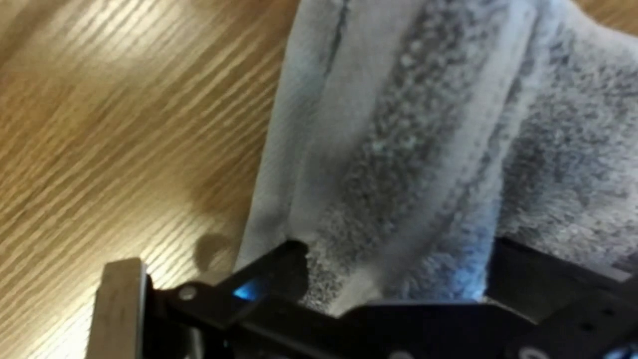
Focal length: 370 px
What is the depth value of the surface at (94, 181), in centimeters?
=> 13.3 centimeters
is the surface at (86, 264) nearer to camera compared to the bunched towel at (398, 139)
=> No
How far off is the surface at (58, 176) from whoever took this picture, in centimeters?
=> 13.2 centimeters
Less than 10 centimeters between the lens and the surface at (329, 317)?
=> Yes
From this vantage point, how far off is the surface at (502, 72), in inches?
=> 4.3 inches
